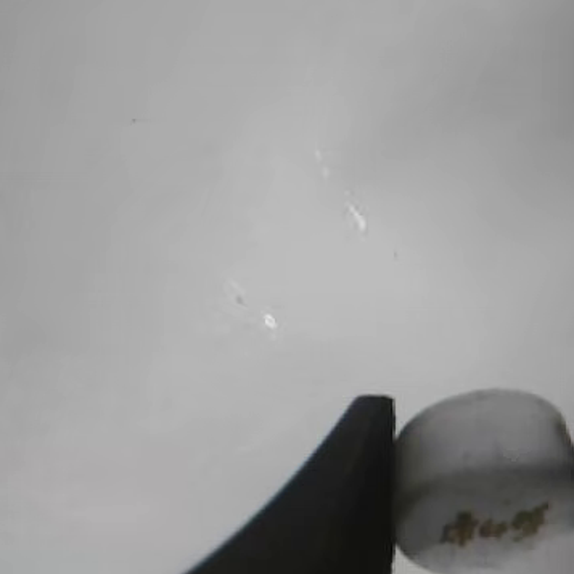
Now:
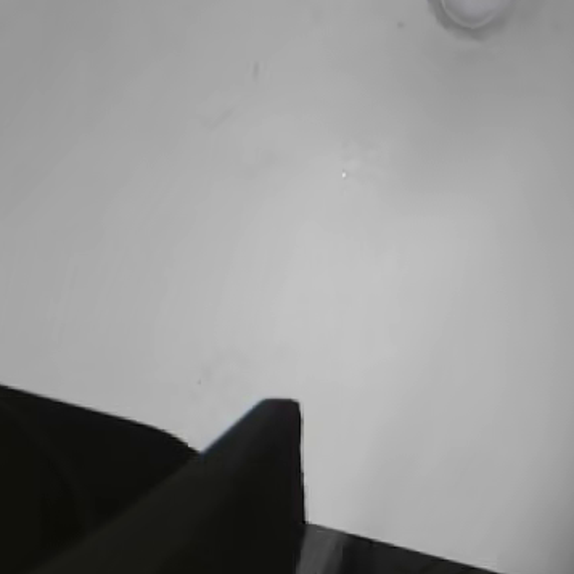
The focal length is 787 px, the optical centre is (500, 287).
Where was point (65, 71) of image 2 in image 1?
out of view
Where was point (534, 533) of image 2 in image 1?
out of view
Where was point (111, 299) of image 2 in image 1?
out of view
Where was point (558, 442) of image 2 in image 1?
out of view
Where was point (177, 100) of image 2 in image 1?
[44, 472]
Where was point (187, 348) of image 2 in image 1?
out of view
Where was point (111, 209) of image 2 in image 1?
out of view
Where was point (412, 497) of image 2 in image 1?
out of view
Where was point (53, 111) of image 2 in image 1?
out of view
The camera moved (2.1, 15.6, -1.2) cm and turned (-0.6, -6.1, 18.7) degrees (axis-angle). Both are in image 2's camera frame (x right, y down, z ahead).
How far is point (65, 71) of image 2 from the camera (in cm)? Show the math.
In image 1: out of view, so can't triangulate
Depth ≈ 26.8 cm
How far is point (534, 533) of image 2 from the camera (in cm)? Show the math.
In image 1: out of view, so can't triangulate
Depth ≈ 33.2 cm
